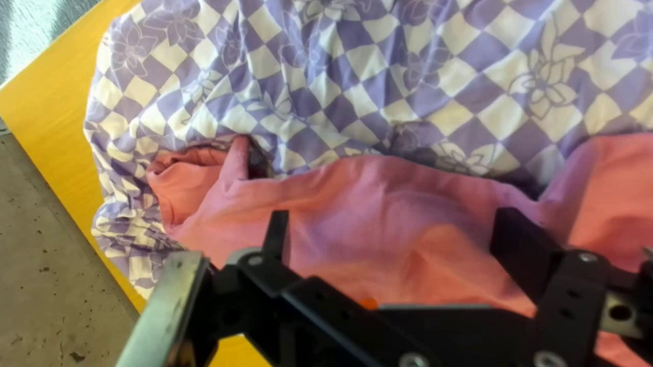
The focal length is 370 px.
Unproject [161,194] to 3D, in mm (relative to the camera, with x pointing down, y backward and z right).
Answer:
(7, -225, -99)

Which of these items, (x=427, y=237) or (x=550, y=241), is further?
(x=427, y=237)

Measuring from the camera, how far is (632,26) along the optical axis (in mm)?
144

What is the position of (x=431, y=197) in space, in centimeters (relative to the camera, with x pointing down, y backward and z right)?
(0.6, -16.2, 4.6)

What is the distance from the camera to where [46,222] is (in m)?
0.31

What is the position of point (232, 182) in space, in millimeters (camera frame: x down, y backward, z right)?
(0, -182, -46)

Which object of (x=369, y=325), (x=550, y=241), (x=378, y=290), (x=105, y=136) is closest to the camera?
(x=369, y=325)

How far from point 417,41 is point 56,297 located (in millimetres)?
320

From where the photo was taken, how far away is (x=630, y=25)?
14.4 centimetres

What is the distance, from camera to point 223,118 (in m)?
0.18

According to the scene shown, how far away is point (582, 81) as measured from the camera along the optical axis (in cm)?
14.9

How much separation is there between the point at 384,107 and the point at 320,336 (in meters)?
0.11

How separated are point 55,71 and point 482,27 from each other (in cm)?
29.3

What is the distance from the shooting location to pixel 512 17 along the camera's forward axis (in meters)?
0.15

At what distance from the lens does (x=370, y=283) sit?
175 mm

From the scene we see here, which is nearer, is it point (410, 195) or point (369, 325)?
point (369, 325)

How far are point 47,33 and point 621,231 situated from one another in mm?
1546

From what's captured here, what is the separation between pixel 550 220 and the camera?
0.15 m

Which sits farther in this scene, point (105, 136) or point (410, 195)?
point (105, 136)

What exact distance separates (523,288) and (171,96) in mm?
192

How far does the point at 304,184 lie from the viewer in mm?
171

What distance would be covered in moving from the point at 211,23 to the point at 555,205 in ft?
0.60

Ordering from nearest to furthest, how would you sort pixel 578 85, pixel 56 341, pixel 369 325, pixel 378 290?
pixel 369 325
pixel 578 85
pixel 378 290
pixel 56 341
